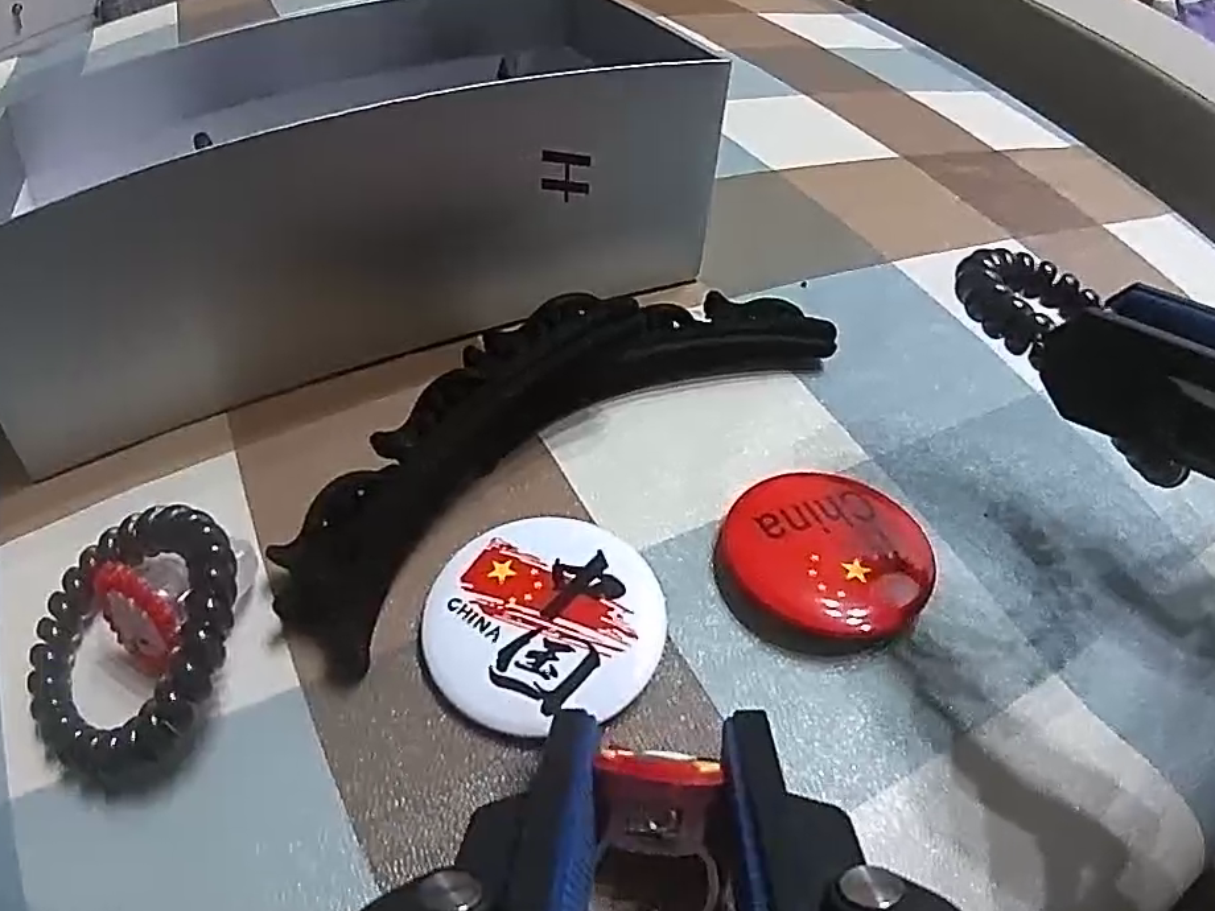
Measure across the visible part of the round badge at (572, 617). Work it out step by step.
Physical size ≈ 4.3 cm
Edges: (421, 657), (661, 594)
Apparent size = √((661 - 421)² + (657 - 594)²) = 248 px
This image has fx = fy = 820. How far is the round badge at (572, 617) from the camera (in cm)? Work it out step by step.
Depth = focal length · physical size / apparent size = 820 · 4.3 / 248 = 14.2 cm
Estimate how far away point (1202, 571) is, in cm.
16.8
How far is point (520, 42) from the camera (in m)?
0.22
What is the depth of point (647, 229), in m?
0.19
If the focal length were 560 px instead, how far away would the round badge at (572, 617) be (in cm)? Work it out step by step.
Depth = focal length · physical size / apparent size = 560 · 4.3 / 248 = 9.7 cm
